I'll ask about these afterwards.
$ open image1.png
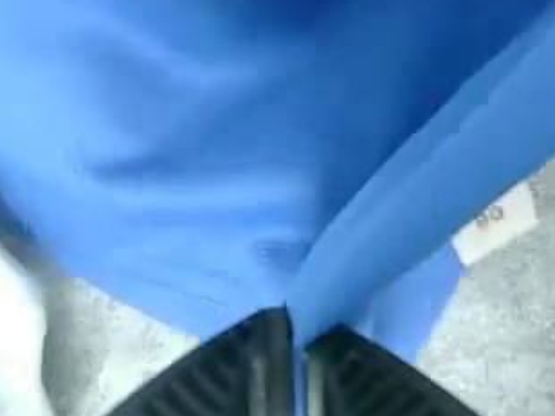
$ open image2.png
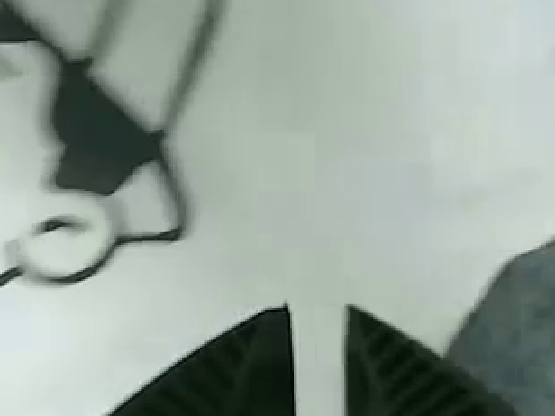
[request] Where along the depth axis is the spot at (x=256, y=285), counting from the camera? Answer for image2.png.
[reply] 20 centimetres
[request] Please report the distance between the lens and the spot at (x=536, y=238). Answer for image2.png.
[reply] 18 centimetres
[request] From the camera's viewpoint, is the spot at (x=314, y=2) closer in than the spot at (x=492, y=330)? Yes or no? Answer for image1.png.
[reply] yes
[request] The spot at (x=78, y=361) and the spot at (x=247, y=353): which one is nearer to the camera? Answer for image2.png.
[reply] the spot at (x=247, y=353)
